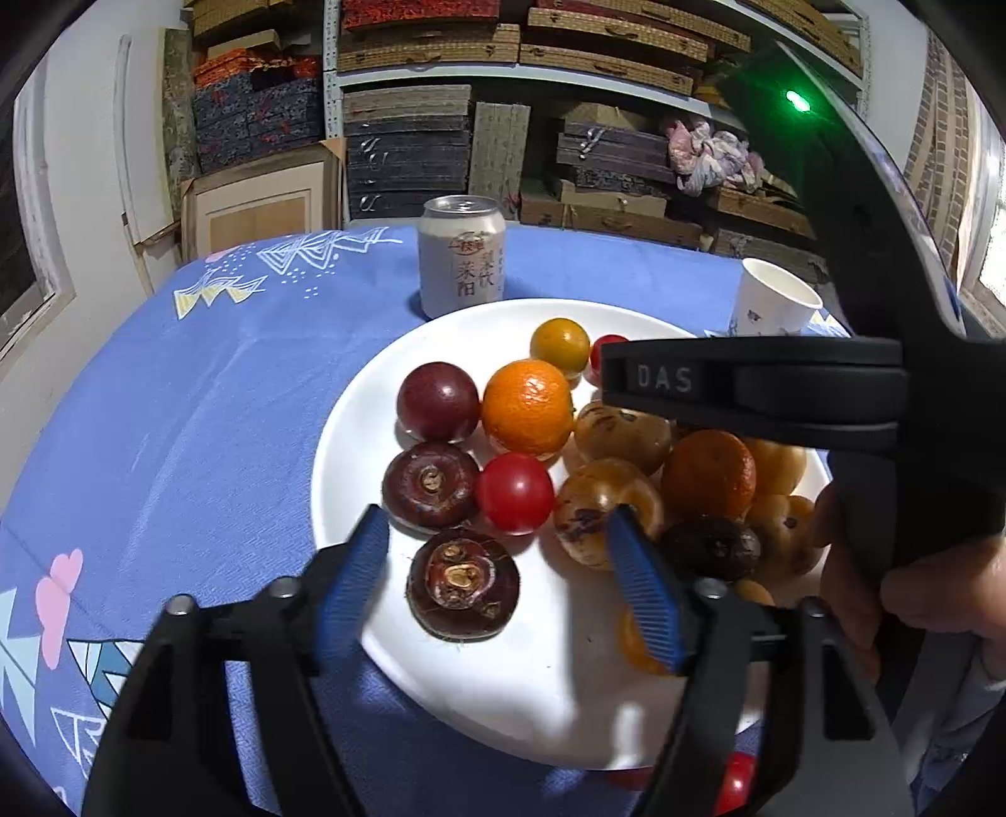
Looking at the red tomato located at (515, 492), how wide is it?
My estimate is 2.8 centimeters.
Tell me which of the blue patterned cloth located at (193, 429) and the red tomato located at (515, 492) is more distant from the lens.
Looks like the blue patterned cloth.
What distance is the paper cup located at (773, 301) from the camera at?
The paper cup located at (773, 301) sits about 21.1 centimeters away.
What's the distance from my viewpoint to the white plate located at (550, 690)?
Somewhere near 11.0 centimeters.
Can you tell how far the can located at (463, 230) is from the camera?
About 23.5 centimeters from the camera.
